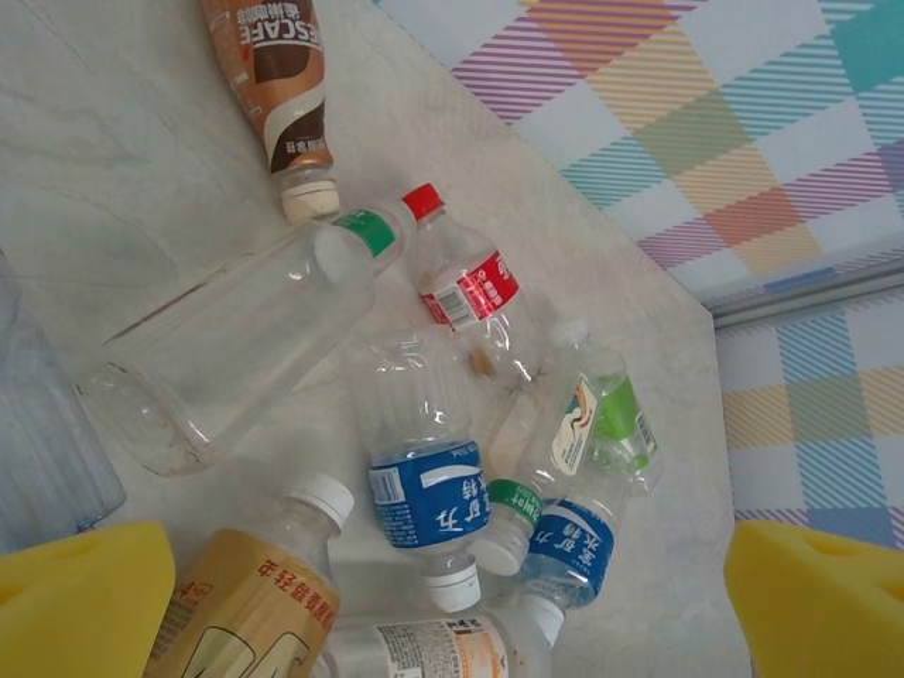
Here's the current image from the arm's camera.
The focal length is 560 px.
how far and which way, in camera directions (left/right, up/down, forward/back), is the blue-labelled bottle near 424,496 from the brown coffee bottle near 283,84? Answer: Right 7.7 centimetres; down 22.2 centimetres; back 0.5 centimetres.
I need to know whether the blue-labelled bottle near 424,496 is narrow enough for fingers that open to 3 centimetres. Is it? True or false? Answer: False.
